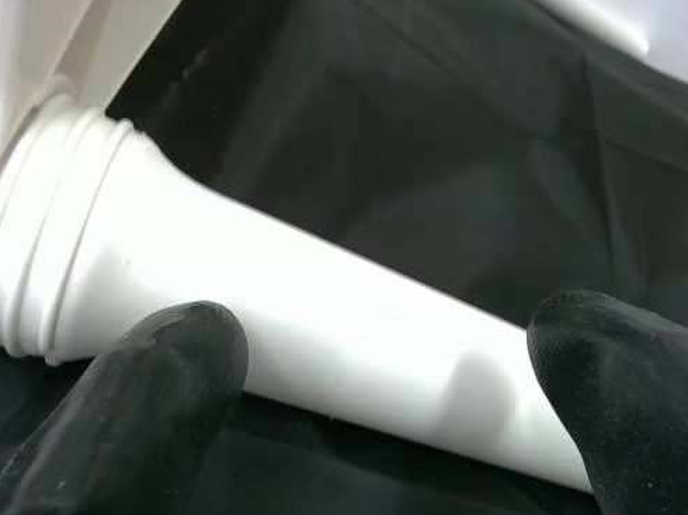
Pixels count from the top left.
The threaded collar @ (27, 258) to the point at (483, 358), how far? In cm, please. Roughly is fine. About 10 cm.
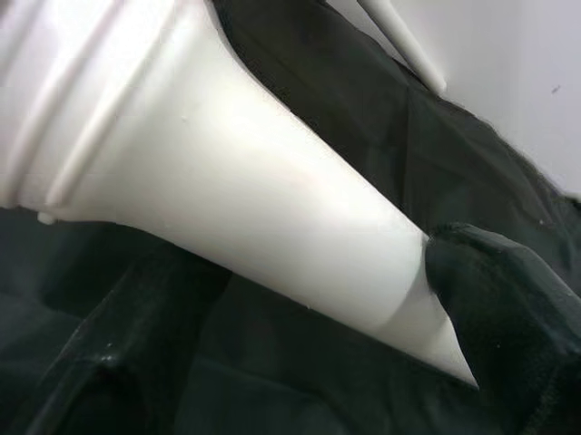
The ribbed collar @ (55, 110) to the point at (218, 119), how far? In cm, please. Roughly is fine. About 2 cm.
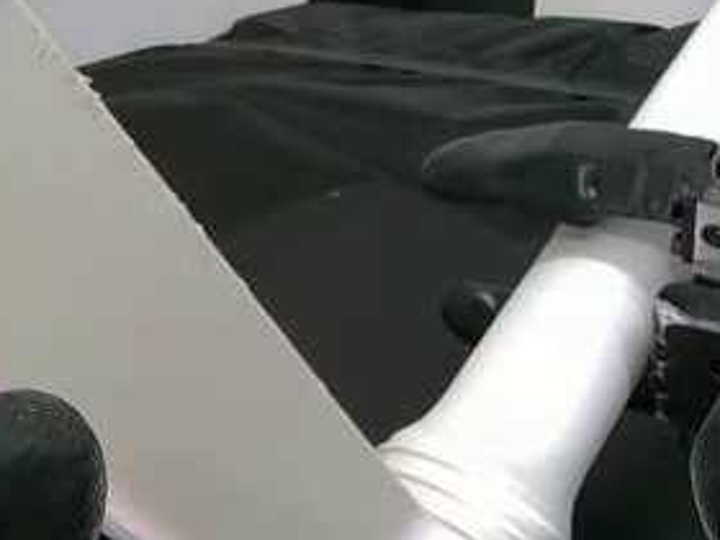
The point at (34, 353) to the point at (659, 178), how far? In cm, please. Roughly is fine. About 13 cm.
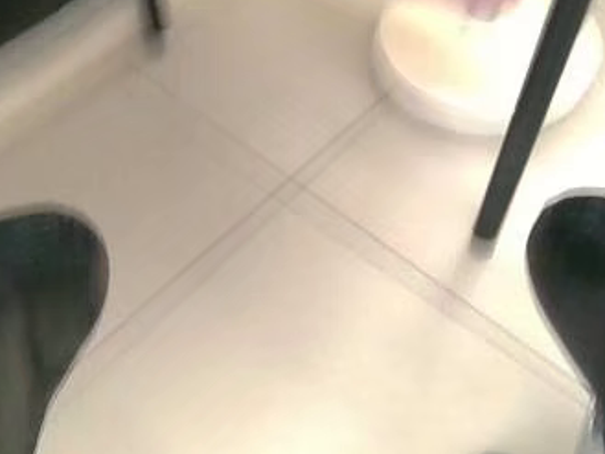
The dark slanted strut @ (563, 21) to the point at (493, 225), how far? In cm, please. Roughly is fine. About 31 cm.
